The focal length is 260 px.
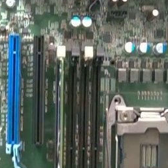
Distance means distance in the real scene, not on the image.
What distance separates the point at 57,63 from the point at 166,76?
9.3 cm

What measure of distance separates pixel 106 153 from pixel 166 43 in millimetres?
108

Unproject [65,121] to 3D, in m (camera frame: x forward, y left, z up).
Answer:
(0.219, 0.016, -0.032)

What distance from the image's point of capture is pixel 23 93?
8.53 inches

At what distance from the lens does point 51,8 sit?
220 millimetres

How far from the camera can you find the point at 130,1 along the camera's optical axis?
0.228 m

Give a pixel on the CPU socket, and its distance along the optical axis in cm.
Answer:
[150, 151], 22.7 cm

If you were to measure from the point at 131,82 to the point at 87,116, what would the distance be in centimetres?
4.8

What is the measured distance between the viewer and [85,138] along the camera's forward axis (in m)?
0.220

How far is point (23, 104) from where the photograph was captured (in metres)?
0.217

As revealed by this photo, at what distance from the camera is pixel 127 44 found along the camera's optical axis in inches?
8.59

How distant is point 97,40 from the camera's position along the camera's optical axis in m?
0.224

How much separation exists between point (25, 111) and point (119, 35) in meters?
0.104

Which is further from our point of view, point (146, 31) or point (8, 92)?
point (146, 31)

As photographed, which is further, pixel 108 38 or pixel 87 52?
pixel 108 38

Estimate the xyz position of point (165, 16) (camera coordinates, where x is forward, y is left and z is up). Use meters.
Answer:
(0.232, -0.070, 0.059)

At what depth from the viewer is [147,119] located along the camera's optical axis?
22.2 cm
